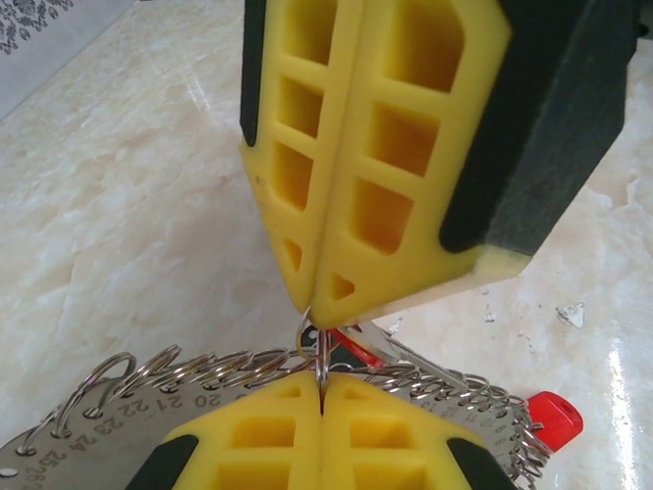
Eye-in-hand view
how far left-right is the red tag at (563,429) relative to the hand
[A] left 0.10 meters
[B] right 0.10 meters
B
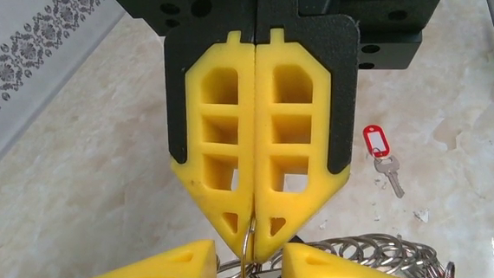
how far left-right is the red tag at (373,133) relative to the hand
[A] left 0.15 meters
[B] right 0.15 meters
B
